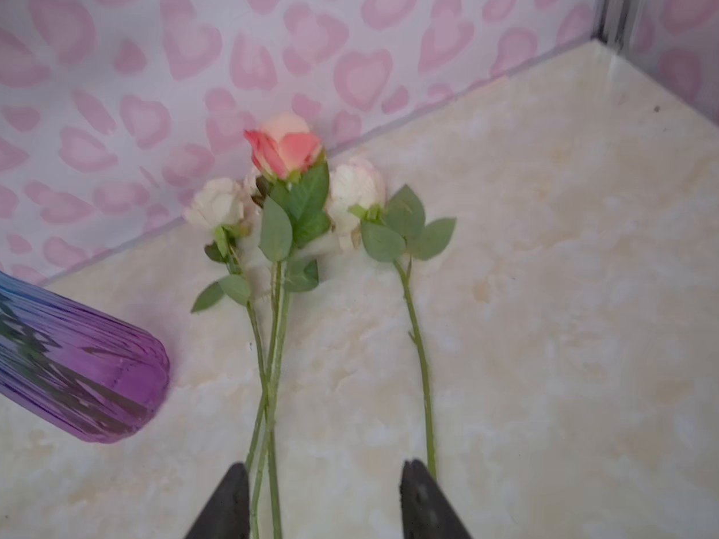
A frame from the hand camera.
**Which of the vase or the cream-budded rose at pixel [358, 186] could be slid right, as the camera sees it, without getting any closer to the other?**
The cream-budded rose.

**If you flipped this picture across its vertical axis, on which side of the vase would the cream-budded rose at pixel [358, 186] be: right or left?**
Left.

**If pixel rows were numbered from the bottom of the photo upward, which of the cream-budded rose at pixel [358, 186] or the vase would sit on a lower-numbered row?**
The vase.

